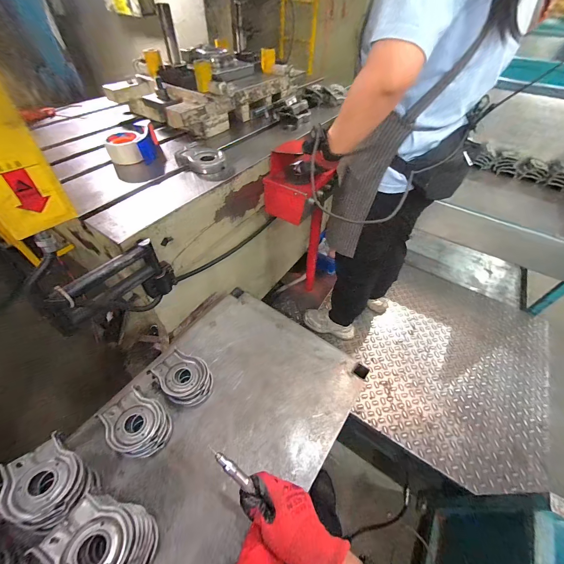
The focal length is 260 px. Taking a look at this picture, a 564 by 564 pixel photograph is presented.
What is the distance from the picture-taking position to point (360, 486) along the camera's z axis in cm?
117.0

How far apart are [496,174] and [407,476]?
171.0 centimetres

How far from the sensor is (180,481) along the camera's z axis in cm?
56.7

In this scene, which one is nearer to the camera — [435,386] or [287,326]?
[287,326]

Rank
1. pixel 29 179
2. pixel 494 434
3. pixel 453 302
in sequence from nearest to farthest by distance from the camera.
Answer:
pixel 29 179, pixel 494 434, pixel 453 302

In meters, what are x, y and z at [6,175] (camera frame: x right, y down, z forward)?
(-0.287, -0.111, 0.273)

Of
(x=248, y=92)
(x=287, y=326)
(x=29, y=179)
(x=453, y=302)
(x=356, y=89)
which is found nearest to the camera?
(x=29, y=179)

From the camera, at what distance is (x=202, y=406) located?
0.665 metres

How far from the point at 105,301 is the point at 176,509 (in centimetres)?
44.6

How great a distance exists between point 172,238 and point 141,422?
1.396 feet

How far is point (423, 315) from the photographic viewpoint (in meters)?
1.384

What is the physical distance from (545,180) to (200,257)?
1.910 meters

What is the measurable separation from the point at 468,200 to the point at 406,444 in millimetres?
1149

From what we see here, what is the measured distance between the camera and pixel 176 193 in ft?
2.044

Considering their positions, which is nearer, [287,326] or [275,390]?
[275,390]

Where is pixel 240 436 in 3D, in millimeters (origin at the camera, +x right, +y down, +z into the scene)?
(-98, 369, 624)

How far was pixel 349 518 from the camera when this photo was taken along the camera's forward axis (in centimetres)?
109.0

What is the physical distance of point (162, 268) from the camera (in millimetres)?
580

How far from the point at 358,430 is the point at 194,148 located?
4.586 feet

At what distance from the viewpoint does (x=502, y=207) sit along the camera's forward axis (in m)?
1.266

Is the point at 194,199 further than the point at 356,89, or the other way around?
the point at 194,199

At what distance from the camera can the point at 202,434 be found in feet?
2.074

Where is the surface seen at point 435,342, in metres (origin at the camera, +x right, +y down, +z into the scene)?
(0.759, 0.296, 1.291)
